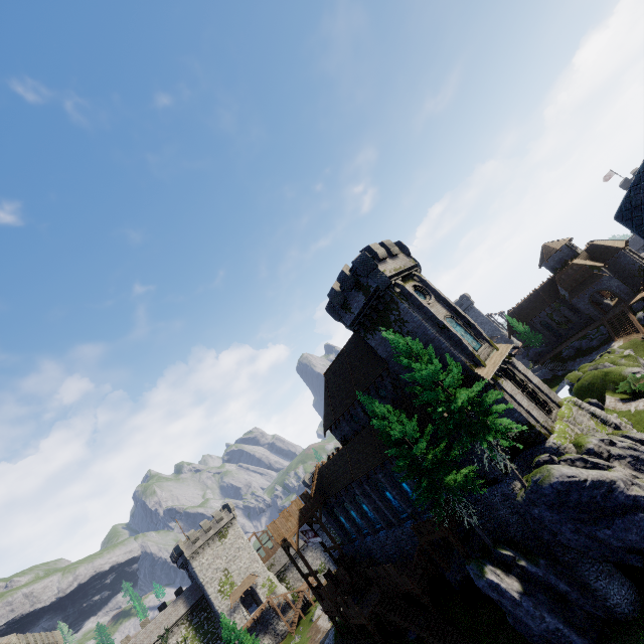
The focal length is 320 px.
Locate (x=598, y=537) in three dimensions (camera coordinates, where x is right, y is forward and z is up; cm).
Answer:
(1548, 1805, -1210)

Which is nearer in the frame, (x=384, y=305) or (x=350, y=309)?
(x=384, y=305)

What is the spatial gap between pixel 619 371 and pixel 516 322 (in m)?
26.5

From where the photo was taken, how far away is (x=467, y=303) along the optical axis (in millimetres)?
79188

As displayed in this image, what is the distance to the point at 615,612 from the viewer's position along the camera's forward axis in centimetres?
1870

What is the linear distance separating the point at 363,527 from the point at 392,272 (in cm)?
2949

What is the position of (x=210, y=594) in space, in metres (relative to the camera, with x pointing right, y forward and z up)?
(-18.99, 55.00, -46.49)

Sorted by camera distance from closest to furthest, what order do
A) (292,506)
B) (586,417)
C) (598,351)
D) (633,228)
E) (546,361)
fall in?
(633,228)
(586,417)
(292,506)
(598,351)
(546,361)

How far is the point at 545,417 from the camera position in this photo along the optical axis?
24625 mm

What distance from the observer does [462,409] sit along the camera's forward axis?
19.9 meters

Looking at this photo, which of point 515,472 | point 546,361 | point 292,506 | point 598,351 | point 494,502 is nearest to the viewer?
point 515,472

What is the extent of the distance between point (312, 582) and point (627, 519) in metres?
57.7

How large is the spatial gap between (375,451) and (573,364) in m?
38.1

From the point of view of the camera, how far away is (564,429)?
23.8m

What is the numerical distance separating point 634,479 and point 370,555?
2770cm

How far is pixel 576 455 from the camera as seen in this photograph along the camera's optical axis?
68.5 feet

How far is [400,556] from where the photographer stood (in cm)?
3278

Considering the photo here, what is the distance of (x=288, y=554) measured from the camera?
1431 inches

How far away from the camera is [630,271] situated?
48219 millimetres

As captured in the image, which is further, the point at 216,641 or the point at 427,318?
the point at 216,641

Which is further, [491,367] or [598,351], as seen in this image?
[598,351]

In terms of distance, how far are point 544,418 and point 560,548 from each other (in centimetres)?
824

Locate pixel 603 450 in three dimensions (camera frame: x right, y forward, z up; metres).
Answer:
(18.53, 21.22, -8.45)
